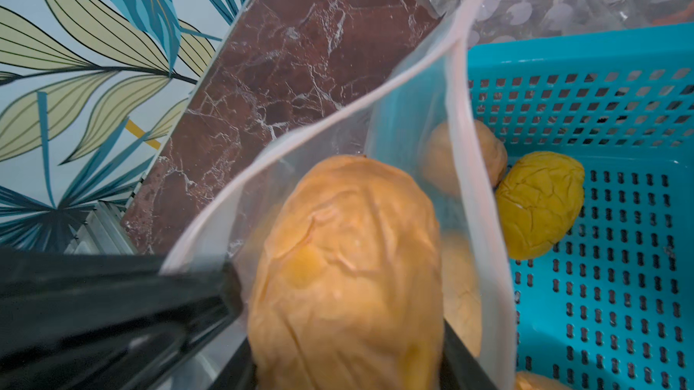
When the yellow potato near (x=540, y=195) is dragged toward the photo's centre, which side of it trails, left or right? Right
If a pan meant to centre the yellow potato went the right way but far too far, which edge of the view would the yellow potato drift toward, left or right? Left
